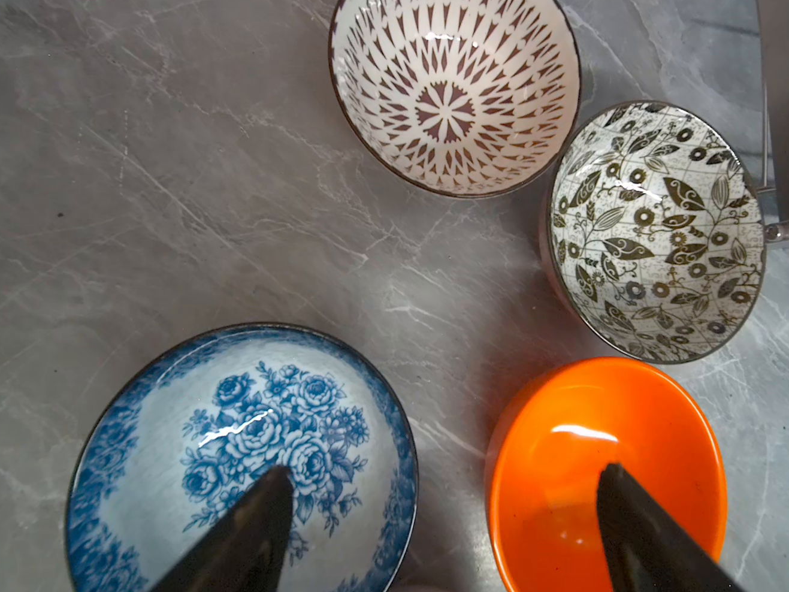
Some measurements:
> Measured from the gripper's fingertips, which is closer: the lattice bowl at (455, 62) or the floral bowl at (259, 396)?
The floral bowl.
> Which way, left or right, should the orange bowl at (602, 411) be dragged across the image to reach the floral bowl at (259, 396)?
Left.
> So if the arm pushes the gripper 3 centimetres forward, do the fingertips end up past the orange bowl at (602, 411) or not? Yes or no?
No.
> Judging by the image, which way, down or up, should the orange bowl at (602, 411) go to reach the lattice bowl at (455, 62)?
Up.
